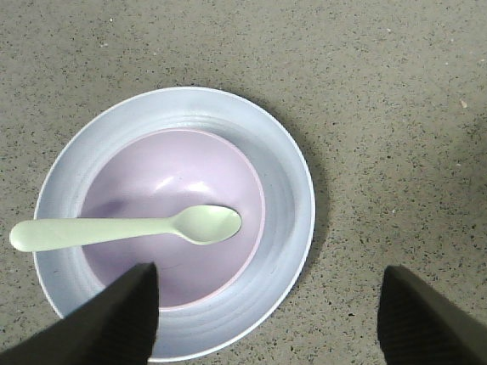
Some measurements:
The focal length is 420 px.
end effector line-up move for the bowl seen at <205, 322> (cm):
left 4.9 and down 13.7
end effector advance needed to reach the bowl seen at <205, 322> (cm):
15.9
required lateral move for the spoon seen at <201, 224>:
left
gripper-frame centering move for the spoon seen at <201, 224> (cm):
left 5.5 and down 7.6
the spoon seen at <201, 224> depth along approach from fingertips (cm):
20.0
